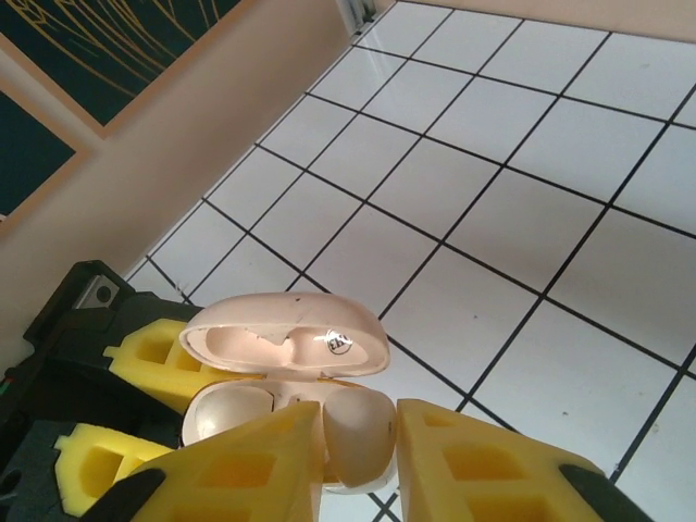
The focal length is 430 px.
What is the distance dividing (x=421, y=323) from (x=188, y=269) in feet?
0.931

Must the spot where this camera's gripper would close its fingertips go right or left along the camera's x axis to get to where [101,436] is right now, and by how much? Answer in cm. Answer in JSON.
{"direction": "left", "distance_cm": 6.6}

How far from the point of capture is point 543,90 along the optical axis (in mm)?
443

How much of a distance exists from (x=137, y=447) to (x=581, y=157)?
1.356 feet

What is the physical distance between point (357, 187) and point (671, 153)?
285 millimetres

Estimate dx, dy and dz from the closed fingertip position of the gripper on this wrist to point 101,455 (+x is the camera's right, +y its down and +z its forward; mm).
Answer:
(-65, 14, 17)

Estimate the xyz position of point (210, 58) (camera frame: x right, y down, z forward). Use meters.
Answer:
(-0.178, -0.270, 0.554)

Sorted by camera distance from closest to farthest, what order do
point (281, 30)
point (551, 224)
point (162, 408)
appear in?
point (162, 408) → point (551, 224) → point (281, 30)

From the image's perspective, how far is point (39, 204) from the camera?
49.7 cm

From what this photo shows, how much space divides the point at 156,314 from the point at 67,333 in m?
0.027

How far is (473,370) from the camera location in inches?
13.05

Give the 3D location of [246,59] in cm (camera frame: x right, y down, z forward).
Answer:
(-14.0, -28.4, 58.8)

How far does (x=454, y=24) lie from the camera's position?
54.6 centimetres

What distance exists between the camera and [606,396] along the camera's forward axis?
0.292m

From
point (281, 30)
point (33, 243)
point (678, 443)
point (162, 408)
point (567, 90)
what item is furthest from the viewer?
point (281, 30)

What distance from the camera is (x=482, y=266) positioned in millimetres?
371

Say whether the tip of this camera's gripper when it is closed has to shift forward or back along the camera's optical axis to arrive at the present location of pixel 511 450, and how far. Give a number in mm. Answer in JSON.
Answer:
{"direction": "back", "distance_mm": 26}

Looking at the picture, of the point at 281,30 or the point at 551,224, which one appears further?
the point at 281,30

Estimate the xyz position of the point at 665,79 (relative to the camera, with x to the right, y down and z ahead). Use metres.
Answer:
(0.296, -0.173, 0.397)

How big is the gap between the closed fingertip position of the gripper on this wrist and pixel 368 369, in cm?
1.6

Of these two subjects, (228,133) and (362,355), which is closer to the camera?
(362,355)

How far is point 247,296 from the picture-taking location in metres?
0.106

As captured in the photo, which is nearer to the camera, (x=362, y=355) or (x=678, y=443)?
(x=362, y=355)

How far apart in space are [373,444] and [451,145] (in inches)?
16.28

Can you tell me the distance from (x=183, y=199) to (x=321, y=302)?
1.834 feet

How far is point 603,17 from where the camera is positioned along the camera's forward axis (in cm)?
44.6

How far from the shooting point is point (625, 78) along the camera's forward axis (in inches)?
16.27
